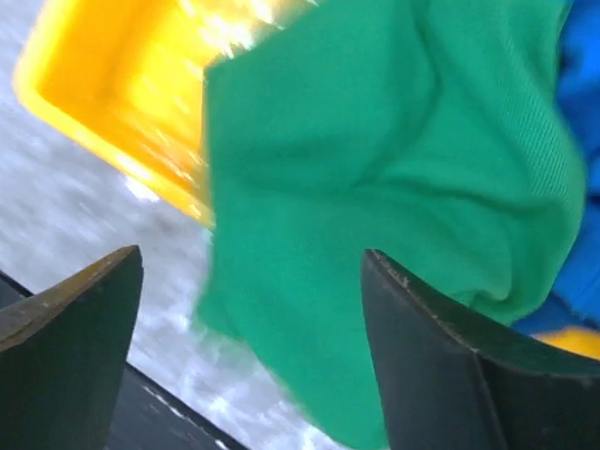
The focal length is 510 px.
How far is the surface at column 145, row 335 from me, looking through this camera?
0.358 meters
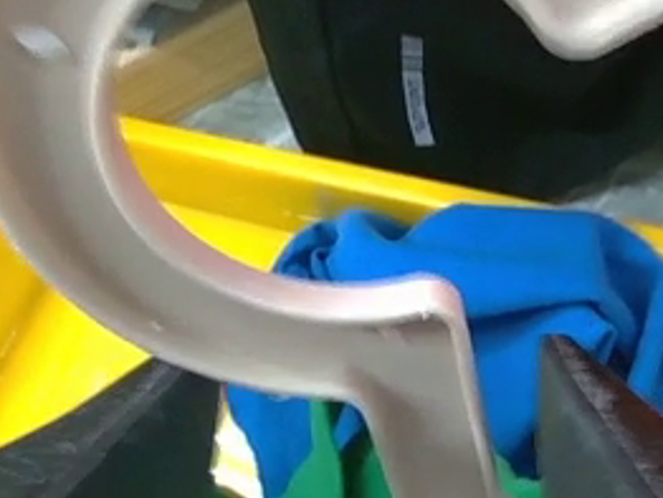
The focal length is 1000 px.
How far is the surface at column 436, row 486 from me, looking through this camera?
0.144 meters
